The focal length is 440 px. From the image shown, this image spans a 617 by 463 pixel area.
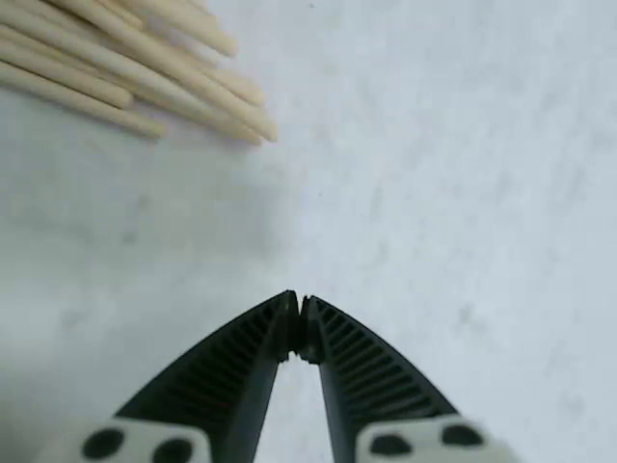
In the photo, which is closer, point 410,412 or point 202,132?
point 410,412

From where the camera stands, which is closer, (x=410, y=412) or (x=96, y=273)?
(x=410, y=412)

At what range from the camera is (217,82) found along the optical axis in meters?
0.15

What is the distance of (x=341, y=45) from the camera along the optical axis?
15.6cm

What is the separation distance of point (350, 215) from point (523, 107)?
80 millimetres

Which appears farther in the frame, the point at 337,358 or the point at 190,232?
the point at 190,232

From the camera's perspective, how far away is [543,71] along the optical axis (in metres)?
0.17

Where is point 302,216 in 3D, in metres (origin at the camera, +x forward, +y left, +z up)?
(0.161, 0.000, 0.003)

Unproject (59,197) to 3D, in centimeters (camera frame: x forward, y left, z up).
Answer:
(14.6, 8.1, 0.9)

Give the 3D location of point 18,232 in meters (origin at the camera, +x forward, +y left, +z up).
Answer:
(0.145, 0.094, -0.002)

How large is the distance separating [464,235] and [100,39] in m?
0.15

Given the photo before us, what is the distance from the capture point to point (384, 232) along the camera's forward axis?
16.7 centimetres

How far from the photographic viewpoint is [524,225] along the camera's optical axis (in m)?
0.18

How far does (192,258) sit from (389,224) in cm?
7.4

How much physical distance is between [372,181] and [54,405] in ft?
0.45

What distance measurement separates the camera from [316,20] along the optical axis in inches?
6.00

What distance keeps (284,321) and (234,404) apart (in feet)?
0.11

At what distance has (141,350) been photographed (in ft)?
0.51

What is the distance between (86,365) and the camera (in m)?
0.15

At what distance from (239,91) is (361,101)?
44mm

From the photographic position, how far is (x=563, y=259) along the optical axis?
0.18 metres
